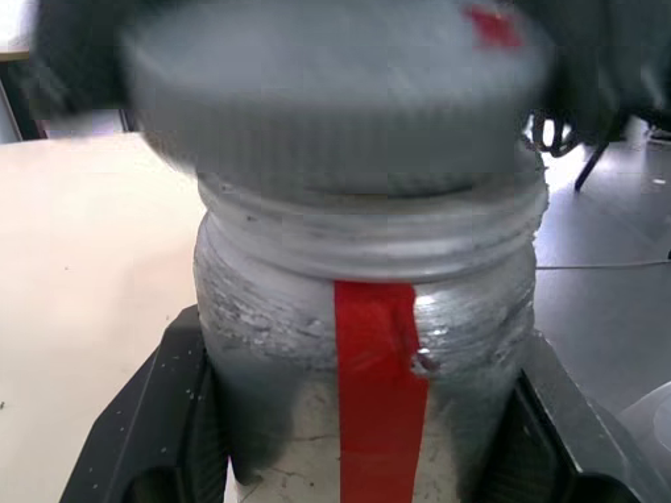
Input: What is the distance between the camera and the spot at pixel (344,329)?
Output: 55 millimetres.
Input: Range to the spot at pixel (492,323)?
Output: 58 millimetres.
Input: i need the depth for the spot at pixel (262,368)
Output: 60 millimetres.
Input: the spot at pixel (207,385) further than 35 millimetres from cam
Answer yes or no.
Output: Yes.
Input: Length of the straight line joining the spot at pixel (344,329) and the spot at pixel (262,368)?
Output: 12 millimetres.
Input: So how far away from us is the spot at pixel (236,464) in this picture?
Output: 76 millimetres.
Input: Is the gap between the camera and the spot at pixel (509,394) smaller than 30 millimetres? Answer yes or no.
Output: No.
